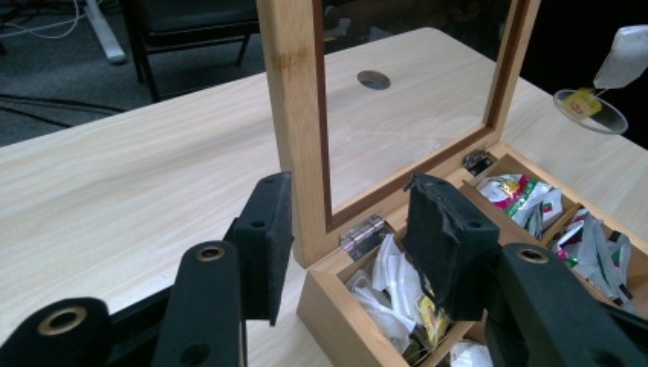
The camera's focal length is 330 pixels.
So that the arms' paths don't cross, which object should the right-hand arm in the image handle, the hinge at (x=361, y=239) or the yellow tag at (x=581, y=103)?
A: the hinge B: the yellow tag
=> B
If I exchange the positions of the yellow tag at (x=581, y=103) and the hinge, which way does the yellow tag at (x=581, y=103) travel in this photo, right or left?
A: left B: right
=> A
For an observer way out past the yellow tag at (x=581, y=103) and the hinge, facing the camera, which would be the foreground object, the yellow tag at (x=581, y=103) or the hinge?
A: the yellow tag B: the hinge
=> A
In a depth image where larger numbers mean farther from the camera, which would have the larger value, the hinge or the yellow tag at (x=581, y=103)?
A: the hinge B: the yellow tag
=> B
